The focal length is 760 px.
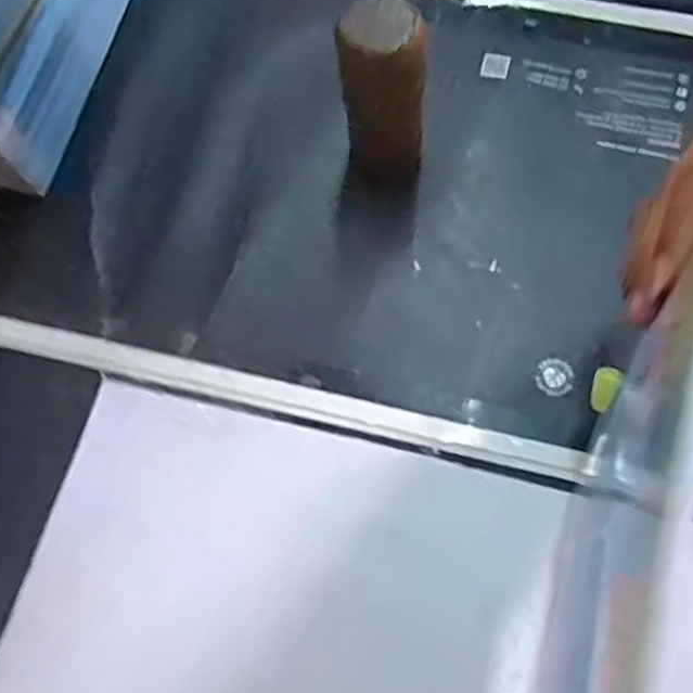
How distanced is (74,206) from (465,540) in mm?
288

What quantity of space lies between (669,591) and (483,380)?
13.5cm

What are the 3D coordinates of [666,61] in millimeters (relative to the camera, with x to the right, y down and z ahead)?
(197, -176, 448)

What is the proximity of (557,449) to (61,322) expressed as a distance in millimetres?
275

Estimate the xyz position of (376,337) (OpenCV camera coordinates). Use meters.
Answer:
(0.017, -0.005, 0.412)

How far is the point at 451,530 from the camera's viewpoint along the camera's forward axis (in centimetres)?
37.8

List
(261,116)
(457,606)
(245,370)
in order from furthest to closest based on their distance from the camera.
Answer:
(261,116) → (245,370) → (457,606)

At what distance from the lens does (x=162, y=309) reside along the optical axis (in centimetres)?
42.6

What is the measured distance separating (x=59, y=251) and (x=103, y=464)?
125mm

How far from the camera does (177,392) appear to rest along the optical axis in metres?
0.410

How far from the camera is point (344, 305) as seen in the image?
422 millimetres

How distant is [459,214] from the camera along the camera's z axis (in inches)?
16.77

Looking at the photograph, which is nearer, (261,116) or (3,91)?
(3,91)

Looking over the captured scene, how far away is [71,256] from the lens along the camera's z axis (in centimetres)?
43.8

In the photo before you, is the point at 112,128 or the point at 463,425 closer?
the point at 463,425

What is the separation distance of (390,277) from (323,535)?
0.469 feet

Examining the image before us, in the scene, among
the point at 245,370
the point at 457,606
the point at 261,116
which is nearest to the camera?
the point at 457,606

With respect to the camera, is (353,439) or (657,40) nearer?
(353,439)

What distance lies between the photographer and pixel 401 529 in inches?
15.05

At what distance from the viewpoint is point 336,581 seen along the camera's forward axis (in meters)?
0.384

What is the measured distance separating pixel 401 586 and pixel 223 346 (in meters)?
0.155

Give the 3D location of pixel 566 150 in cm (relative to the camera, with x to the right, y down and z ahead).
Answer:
(13.0, -11.6, 43.6)

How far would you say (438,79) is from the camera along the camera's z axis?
0.454 m
